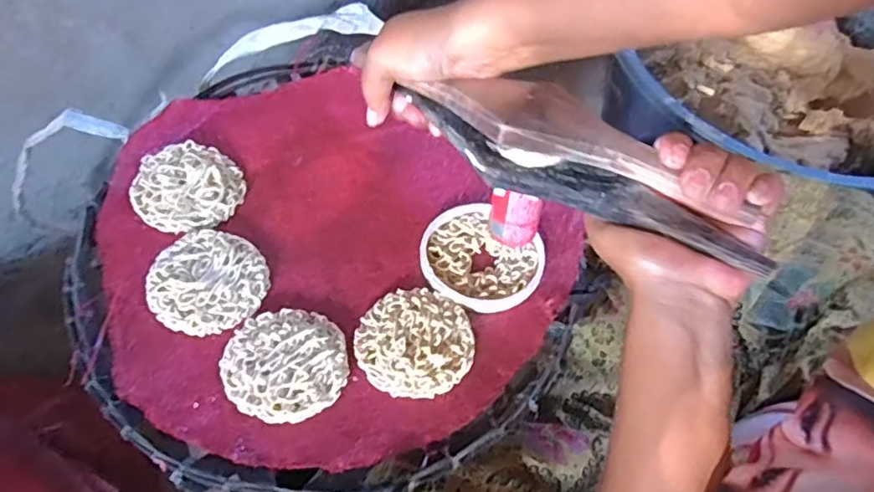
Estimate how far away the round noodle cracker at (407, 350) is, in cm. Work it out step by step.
Edge pixels: (353, 343), (475, 343)
Actual span ≈ 8.0 cm
Span in pixels = 475 - 353 = 122 px
Focal length ≈ 610 px
Depth = focal length × actual span / span in pixels = 610 × 8.0 / 122 = 40.0 cm
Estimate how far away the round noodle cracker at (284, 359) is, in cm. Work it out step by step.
Edge pixels: (219, 366), (349, 366)
Actual span ≈ 8.2 cm
Span in pixels = 349 - 219 = 130 px
Depth = focal length × actual span / span in pixels = 610 × 8.2 / 130 = 38.5 cm
